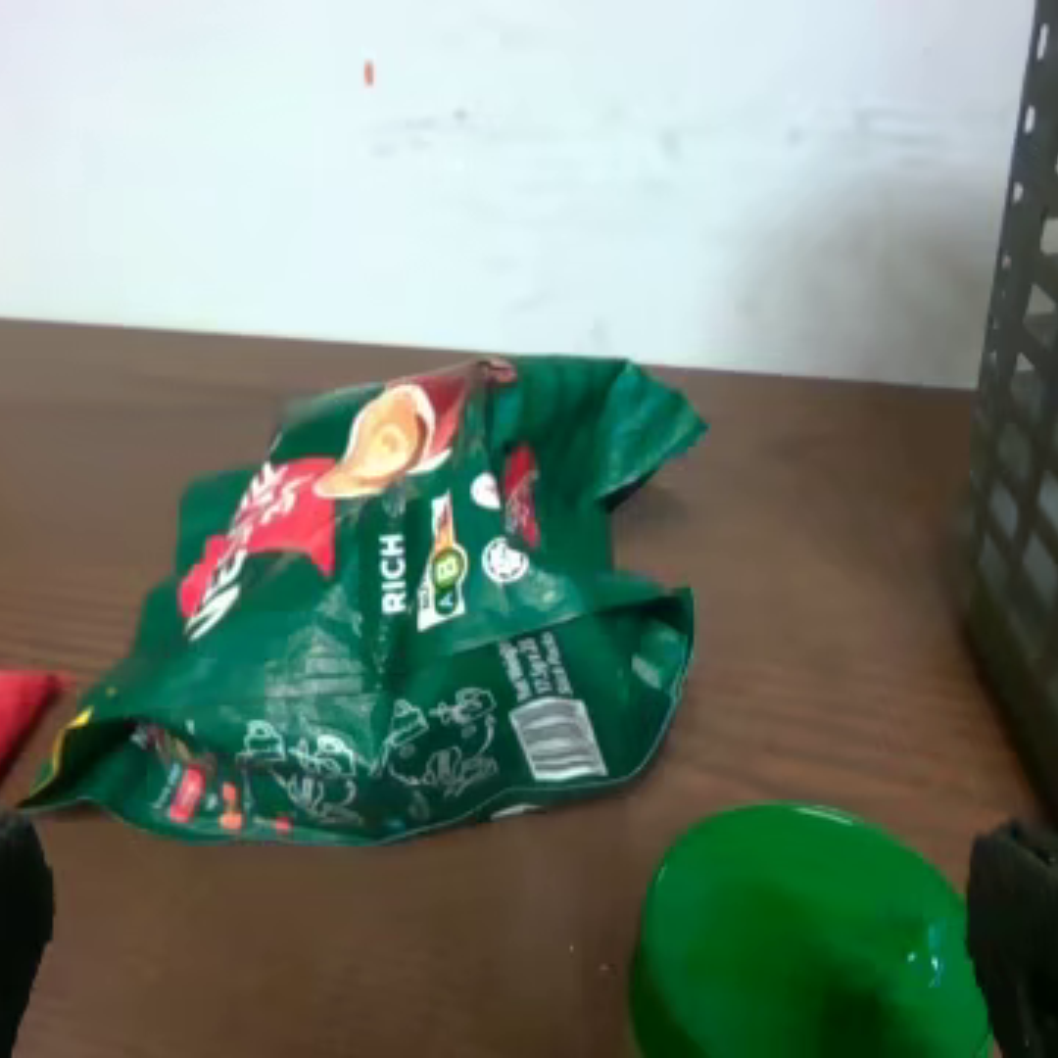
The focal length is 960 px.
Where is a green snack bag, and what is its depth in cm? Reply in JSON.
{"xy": [398, 674], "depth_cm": 27.2}
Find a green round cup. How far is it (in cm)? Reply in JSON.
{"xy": [803, 959], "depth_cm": 18.0}
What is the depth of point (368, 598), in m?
0.282
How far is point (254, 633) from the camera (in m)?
0.283
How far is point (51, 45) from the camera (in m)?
0.578
